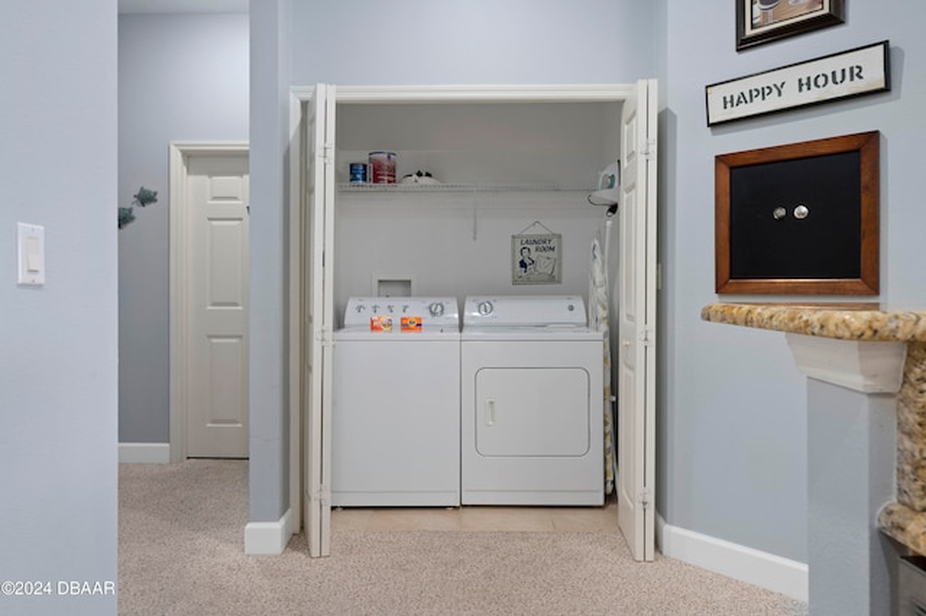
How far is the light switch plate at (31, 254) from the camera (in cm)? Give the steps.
Edge pixels: (31, 223), (31, 285)
Actual size ≈ 10.3 cm
Size in pixels = 285 - 223 = 62 px
Focal length ≈ 620 px
Distance from the camera = focal length * actual size / size in pixels = 620 * 10.3 / 62 = 103.0 cm
